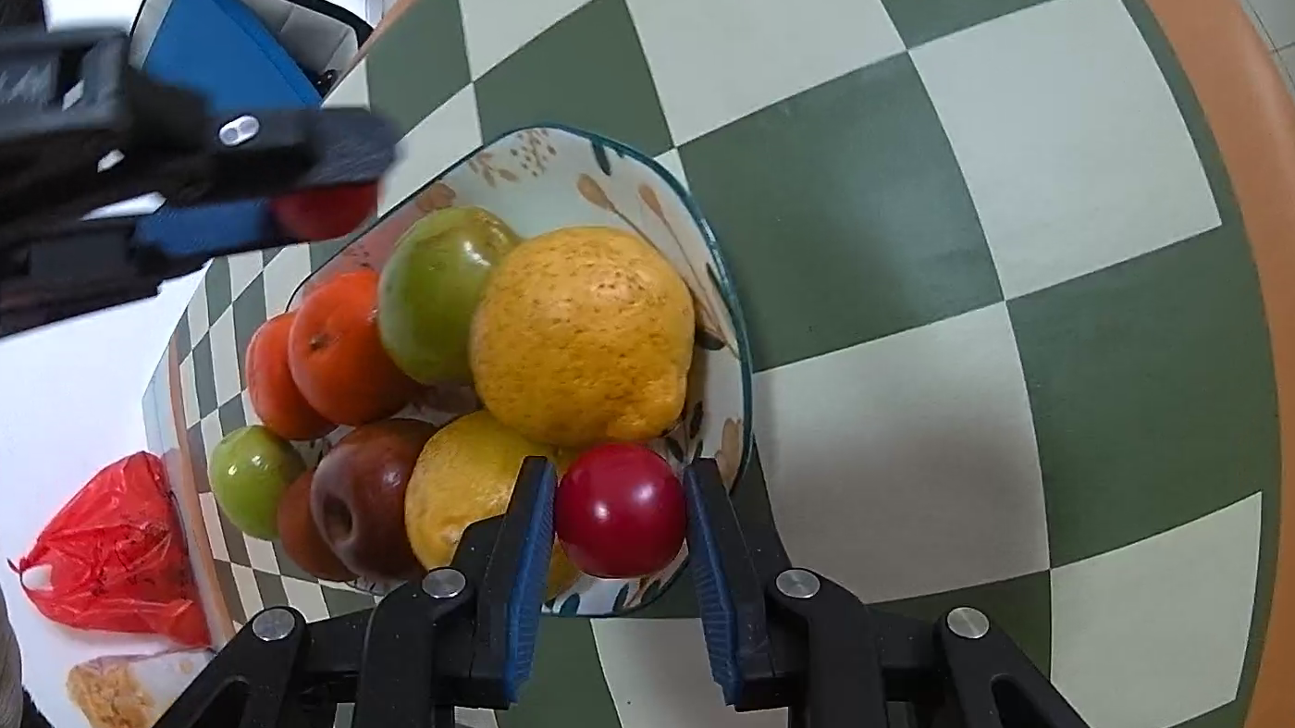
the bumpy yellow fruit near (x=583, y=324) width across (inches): 2
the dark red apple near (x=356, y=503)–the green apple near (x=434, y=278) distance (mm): 83
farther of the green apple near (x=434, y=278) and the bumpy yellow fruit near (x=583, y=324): green apple
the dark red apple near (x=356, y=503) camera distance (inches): 7
